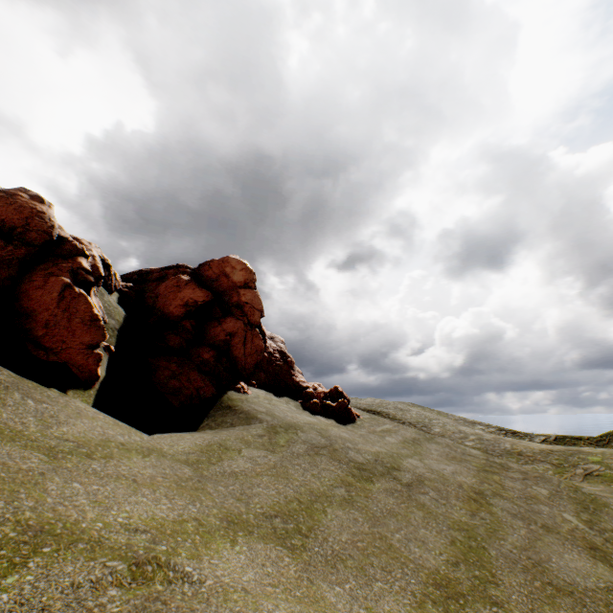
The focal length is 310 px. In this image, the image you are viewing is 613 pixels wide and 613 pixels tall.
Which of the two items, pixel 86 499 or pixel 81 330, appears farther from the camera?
pixel 81 330

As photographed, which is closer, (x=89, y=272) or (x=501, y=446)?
(x=89, y=272)

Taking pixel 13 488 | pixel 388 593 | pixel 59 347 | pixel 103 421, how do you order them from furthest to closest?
pixel 59 347 > pixel 103 421 > pixel 388 593 > pixel 13 488

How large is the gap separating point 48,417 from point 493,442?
36.1 m

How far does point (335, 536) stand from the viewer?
673cm

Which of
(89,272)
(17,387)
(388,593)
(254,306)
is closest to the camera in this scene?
(388,593)

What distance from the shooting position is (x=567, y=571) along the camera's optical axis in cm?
790

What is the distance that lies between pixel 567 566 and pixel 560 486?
6.10 meters

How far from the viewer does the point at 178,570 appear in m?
3.88

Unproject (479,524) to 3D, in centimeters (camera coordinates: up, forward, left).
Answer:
(-648, 911, -514)

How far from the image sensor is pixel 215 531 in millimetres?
5387

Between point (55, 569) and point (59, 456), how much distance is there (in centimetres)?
308

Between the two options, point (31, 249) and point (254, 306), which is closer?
point (31, 249)

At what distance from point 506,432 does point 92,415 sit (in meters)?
58.9

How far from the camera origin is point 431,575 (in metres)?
6.50

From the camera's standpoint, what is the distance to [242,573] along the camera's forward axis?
459 centimetres

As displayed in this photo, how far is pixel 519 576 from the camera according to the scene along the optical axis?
288 inches

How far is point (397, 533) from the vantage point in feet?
25.0

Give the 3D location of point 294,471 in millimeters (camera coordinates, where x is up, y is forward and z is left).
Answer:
(-4944, 9172, 358)

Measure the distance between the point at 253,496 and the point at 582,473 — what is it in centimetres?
3026

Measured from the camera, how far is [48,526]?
151 inches

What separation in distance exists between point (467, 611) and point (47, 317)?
40.8 feet

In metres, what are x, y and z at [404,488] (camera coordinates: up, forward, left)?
(-5.99, 10.12, -3.24)
